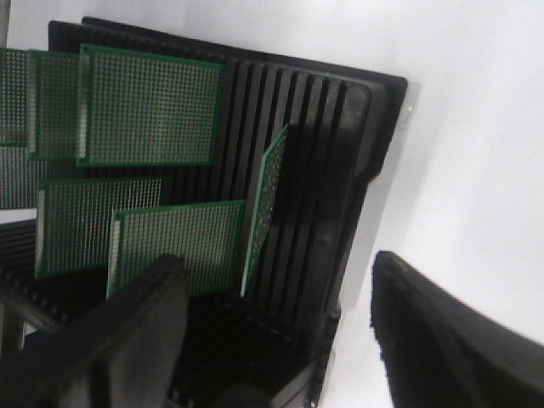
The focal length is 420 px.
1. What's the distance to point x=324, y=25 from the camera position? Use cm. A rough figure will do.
25 centimetres
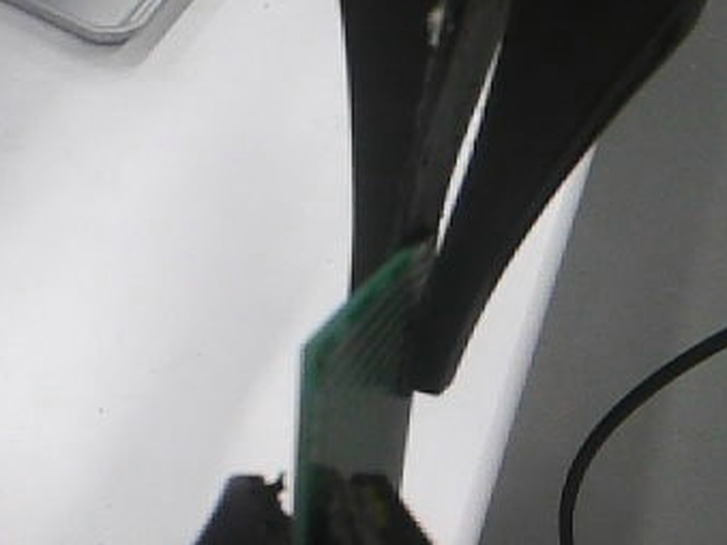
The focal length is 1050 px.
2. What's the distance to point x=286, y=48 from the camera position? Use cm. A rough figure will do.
44 centimetres
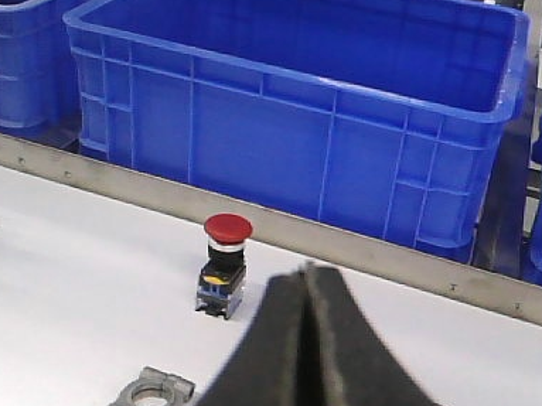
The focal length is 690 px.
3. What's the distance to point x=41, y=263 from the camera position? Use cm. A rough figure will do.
60 centimetres
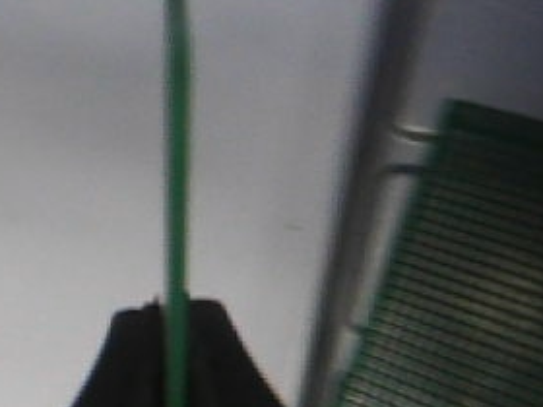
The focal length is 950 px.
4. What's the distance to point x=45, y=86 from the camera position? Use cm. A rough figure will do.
23 centimetres
